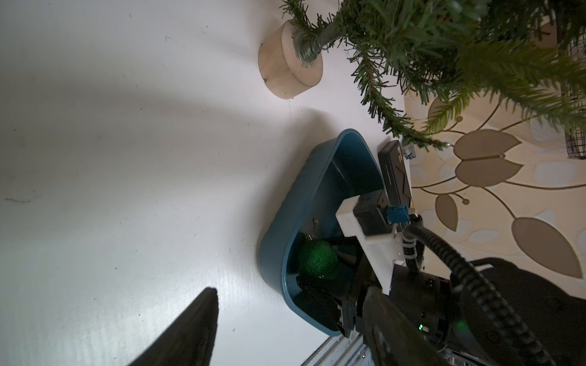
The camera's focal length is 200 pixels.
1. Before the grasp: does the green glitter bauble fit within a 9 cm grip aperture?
yes
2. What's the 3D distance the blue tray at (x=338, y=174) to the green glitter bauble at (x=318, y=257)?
~16.0 cm
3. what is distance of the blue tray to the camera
~37.8 cm
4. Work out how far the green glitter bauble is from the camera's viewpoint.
~27.0 cm
